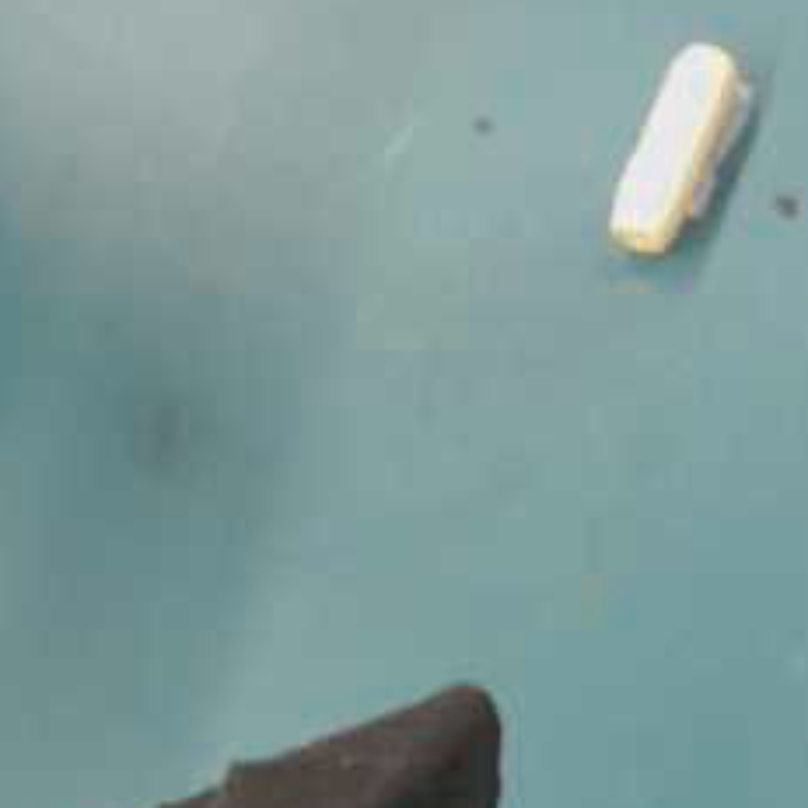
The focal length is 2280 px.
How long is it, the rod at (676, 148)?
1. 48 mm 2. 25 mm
2.
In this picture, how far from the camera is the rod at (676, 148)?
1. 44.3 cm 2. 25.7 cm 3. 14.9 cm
2.
